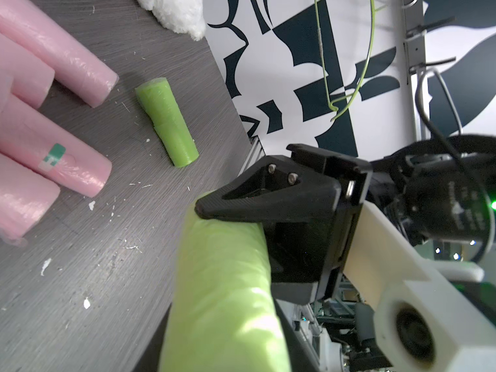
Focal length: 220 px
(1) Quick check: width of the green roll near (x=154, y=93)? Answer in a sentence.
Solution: That'd be about 2.0 inches.
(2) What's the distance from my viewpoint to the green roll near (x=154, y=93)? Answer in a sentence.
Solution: It's roughly 13.4 inches from the lens.
